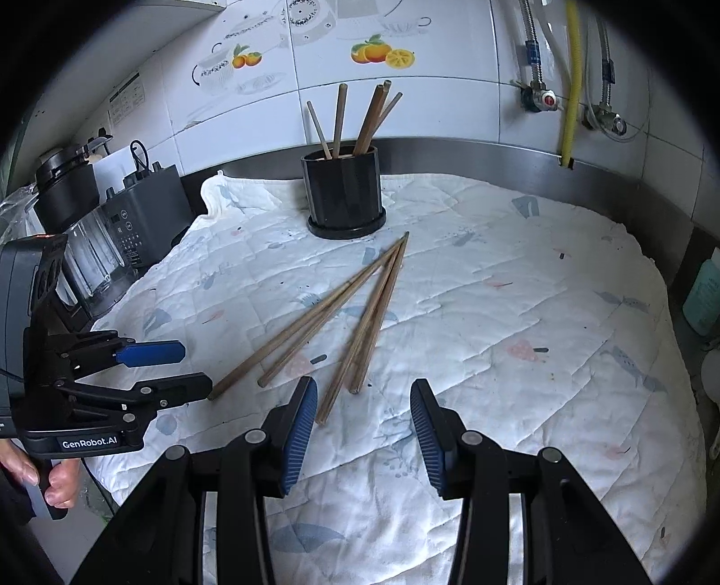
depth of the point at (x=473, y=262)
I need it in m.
Close to 0.297m.
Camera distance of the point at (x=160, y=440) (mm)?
155mm from the camera.
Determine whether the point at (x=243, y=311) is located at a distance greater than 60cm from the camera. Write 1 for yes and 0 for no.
0
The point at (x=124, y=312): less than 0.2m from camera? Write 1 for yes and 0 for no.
0
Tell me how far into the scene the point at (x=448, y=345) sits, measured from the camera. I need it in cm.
Maybe 20.8cm.
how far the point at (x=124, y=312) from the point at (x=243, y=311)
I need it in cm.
approx 23.0cm
